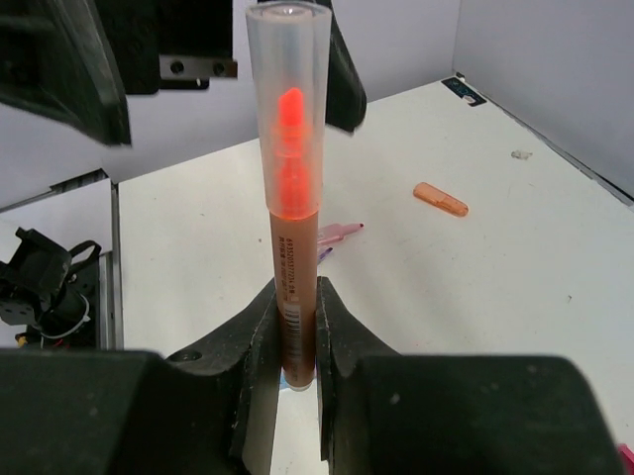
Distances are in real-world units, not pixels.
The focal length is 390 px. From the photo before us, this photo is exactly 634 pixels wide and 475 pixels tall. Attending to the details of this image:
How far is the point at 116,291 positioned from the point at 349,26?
0.59 m

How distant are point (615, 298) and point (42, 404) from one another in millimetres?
565

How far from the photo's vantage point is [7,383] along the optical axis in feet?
0.11

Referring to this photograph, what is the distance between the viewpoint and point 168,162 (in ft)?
2.52

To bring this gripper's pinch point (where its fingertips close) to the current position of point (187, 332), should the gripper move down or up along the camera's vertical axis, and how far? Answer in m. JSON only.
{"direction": "down", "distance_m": 0.098}

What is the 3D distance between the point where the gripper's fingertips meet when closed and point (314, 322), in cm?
3.9

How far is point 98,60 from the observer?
0.09m

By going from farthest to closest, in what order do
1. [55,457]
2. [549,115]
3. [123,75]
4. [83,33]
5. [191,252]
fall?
[549,115], [191,252], [123,75], [83,33], [55,457]

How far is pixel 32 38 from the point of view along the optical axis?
0.12 meters

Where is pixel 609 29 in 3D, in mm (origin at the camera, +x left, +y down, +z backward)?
(-388, -285, -511)

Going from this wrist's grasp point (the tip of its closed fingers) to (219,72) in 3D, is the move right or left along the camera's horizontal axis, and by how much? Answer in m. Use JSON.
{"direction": "left", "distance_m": 0.041}

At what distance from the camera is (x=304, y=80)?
0.198 ft

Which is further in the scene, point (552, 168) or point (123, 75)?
point (552, 168)

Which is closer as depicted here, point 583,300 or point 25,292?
point 25,292

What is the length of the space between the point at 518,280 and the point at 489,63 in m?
0.46

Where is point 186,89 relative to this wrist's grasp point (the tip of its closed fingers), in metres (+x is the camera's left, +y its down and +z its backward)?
(0.056, -0.090, -0.035)

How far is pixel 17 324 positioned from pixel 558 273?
65.2cm

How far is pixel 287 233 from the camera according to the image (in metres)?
0.08

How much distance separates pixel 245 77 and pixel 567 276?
1.981 feet

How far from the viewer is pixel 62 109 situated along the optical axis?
0.12m

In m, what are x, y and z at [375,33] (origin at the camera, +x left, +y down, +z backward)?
(-0.110, -0.394, -0.722)

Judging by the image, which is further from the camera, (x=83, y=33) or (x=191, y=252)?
(x=191, y=252)

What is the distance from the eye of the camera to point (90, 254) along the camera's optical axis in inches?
22.67

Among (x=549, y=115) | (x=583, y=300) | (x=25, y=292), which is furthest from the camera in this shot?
(x=549, y=115)

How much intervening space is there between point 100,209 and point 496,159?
26.32 inches

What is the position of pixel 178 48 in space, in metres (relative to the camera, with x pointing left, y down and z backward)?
(0.063, -0.088, -0.174)

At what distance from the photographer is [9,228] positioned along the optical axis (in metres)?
0.66
